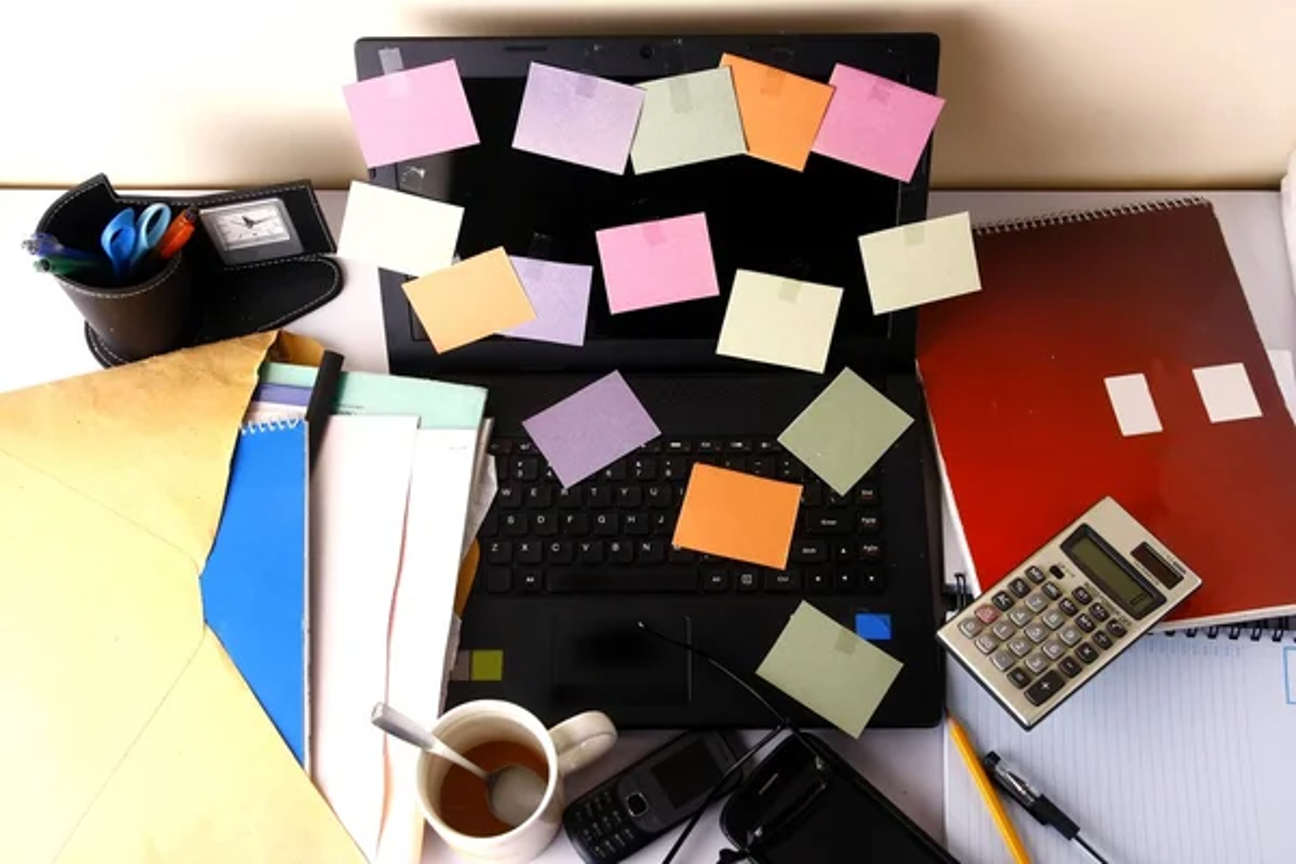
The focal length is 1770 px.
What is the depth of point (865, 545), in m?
1.171
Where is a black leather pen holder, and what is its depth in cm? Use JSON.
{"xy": [191, 275], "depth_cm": 124.2}
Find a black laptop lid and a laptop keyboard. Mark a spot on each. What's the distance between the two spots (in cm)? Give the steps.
Black laptop lid: at (603, 199), depth ≈ 118.4 cm
Laptop keyboard: at (644, 528), depth ≈ 117.9 cm
Offset in the image plane ≈ 22.1 cm
Depth offset = 118.4 - 117.9 = 0.5 cm
Total distance = √(offset in the image plane² + depth offset²) = √(22.1² + 0.5²) = 22.1 cm
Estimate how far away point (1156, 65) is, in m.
1.184
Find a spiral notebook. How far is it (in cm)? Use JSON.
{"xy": [266, 573], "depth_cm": 116.0}
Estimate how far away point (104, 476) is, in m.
1.182
